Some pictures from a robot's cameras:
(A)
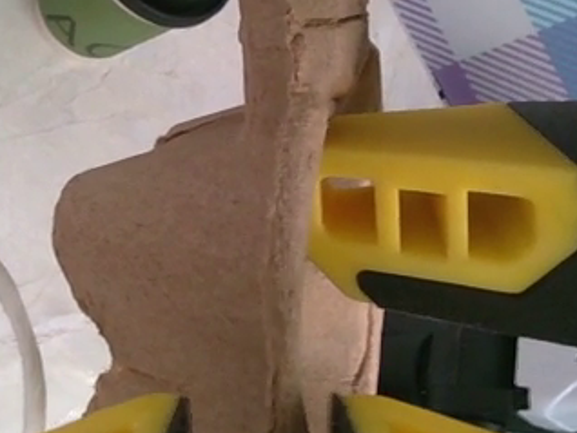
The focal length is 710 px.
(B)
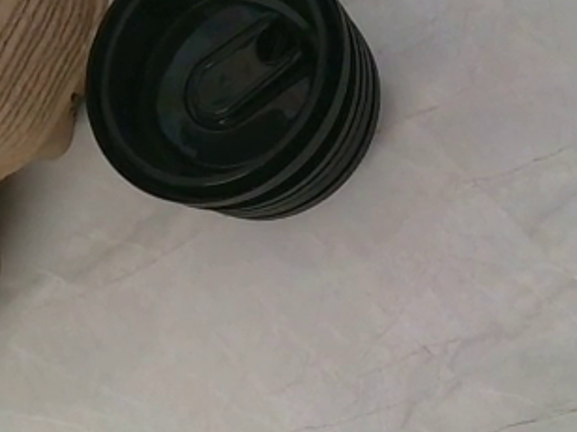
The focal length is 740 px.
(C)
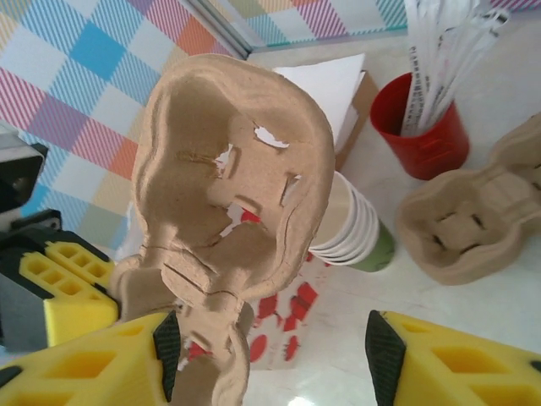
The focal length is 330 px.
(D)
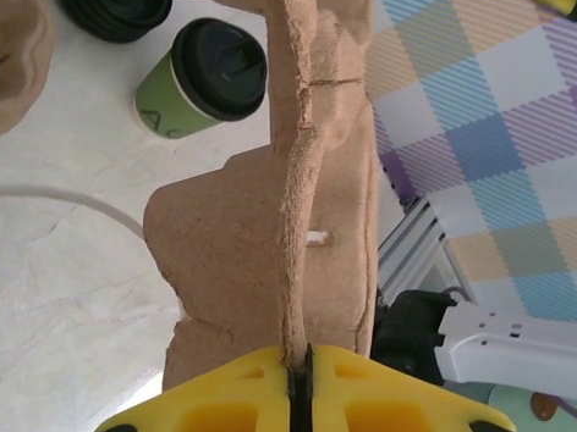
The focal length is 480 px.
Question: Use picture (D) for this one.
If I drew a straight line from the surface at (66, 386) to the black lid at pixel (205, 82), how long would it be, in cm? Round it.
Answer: 26 centimetres

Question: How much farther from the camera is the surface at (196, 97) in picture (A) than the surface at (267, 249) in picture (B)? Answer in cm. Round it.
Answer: 20 centimetres

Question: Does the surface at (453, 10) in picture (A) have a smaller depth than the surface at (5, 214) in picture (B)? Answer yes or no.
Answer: no

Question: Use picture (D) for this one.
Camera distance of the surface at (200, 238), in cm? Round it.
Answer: 13 centimetres

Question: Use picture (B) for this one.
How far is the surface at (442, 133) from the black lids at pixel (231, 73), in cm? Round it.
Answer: 8 centimetres

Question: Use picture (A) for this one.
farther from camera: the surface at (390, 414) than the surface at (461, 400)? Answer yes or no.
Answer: no

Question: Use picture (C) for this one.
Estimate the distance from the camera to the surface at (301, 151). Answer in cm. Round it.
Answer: 17 centimetres

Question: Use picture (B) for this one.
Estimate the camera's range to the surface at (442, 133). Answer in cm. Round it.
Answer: 28 centimetres

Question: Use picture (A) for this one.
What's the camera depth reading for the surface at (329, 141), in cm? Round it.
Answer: 11 centimetres

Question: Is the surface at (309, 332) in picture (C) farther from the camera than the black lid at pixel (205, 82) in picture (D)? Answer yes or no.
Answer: yes

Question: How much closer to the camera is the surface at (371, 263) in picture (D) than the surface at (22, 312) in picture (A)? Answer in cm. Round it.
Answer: 28 centimetres

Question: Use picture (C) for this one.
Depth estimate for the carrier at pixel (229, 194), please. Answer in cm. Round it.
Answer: 20 centimetres

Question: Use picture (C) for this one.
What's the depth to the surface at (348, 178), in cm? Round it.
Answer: 55 centimetres

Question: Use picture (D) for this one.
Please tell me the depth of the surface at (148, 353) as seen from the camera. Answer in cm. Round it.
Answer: 42 centimetres

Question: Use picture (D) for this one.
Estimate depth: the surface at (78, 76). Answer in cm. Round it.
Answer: 42 centimetres

